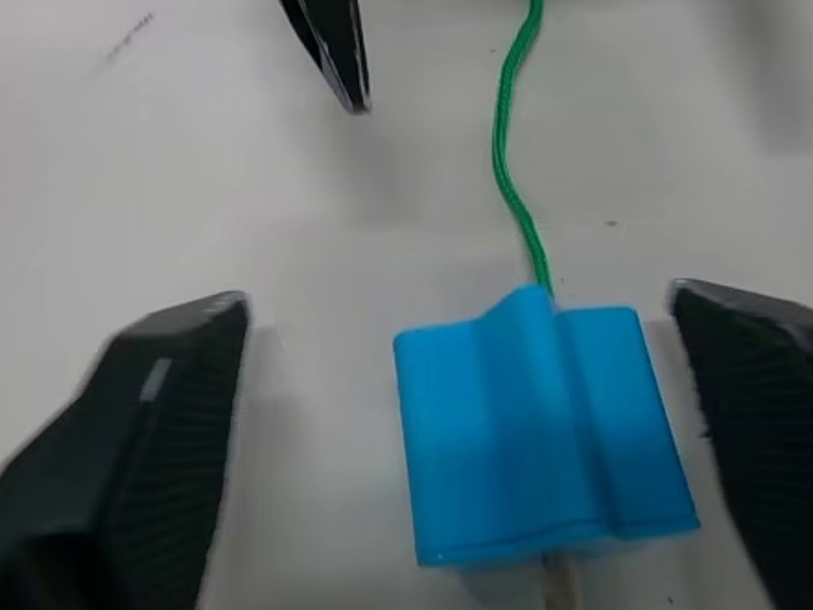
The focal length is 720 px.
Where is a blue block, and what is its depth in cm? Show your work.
Location: (533, 419)
Edge pixels: (406, 444), (661, 399)
Size in the image = sqrt((661 - 406)**2 + (444 - 399)**2) = 259 px
Real size ~ 3.3 cm
Distance from the camera = focal length * real size / size in the image = 720 * 3.3 / 259 = 9.2 cm
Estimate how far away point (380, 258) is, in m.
0.118
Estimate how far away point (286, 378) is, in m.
0.109
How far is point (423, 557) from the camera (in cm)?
8.4
